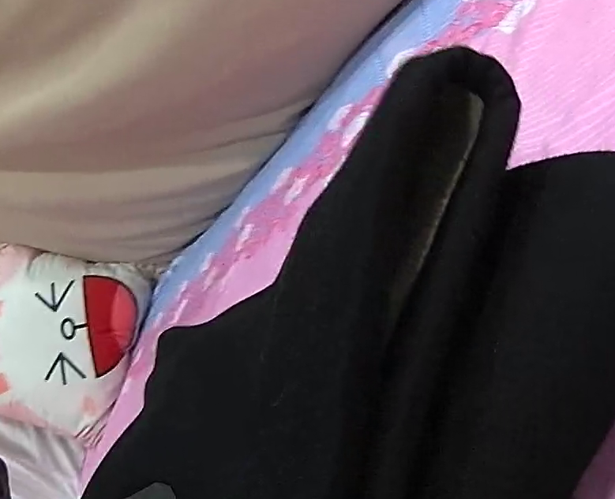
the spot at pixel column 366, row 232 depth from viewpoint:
0.089 meters
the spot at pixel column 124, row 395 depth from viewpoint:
0.750 meters
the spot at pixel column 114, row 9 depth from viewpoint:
0.399 meters
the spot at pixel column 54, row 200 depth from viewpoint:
0.662 meters
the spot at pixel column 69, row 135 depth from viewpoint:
0.536 meters
